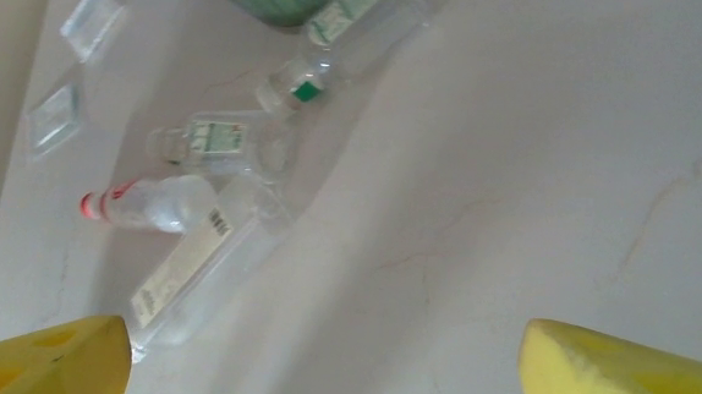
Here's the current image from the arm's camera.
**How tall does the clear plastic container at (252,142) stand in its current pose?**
~0.061m.

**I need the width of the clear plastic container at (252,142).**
~0.058m.

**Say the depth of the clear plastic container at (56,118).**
~0.680m.

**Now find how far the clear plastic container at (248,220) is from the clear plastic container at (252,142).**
~0.066m.

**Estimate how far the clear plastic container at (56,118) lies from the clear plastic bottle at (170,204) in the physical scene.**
~0.358m.

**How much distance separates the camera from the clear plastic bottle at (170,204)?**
~0.435m.

